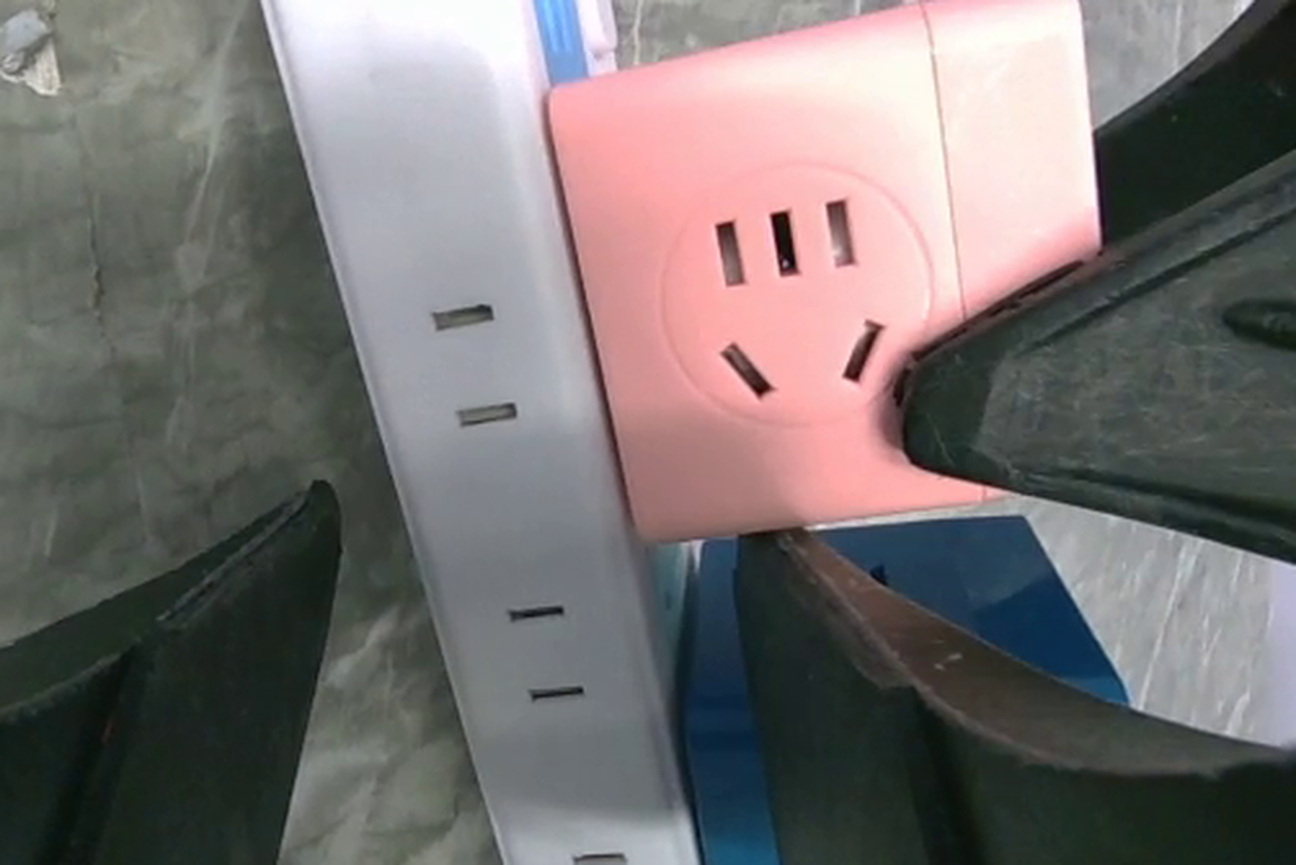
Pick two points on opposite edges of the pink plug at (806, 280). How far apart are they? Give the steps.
True size ≈ 5.7 cm
Edges: (592, 324), (1098, 222)
Size in the image = √((1098 − 592)² + (324 − 222)²) = 516 px
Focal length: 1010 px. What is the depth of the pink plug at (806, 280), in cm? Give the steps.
Distance = focal length × true size / size in the image = 1010 × 5.7 / 516 = 11.2 cm
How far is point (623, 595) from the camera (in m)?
0.130
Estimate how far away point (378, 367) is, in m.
0.124
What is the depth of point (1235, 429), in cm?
10.6
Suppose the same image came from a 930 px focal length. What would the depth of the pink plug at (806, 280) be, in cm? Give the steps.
Distance = focal length × true size / size in the image = 930 × 5.7 / 516 = 10.3 cm
